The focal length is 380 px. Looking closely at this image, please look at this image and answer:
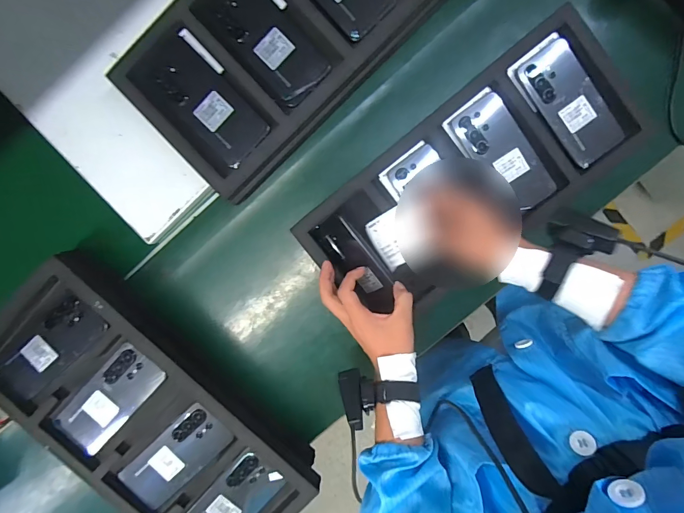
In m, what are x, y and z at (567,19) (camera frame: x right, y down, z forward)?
(0.304, -0.321, 0.508)

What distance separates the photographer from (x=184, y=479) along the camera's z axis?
54.3 cm

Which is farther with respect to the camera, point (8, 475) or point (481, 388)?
point (8, 475)

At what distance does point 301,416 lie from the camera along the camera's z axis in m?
0.621

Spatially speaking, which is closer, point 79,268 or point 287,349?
point 79,268

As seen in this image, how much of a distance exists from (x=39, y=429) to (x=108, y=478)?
0.117 m

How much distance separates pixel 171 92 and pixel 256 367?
42.2 cm

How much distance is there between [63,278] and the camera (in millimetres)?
494

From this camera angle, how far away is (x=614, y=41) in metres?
0.522

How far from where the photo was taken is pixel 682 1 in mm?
508

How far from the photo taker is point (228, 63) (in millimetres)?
489

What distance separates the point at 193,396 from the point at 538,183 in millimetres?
576

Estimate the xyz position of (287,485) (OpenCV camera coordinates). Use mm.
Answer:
(-78, 325, 534)

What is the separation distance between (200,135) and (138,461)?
47.3 cm

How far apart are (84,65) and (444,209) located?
55.8cm

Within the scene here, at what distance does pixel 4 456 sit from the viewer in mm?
651

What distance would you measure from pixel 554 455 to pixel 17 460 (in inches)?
33.58

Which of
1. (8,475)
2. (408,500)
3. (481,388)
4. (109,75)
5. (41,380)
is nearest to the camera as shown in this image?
(408,500)

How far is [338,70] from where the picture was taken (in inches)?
18.88

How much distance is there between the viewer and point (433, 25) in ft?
1.706

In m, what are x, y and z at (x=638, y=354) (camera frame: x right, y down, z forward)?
(0.277, 0.091, 0.351)

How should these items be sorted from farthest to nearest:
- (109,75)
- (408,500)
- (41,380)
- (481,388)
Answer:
(41,380), (109,75), (481,388), (408,500)

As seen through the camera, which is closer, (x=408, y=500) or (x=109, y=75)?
(x=408, y=500)
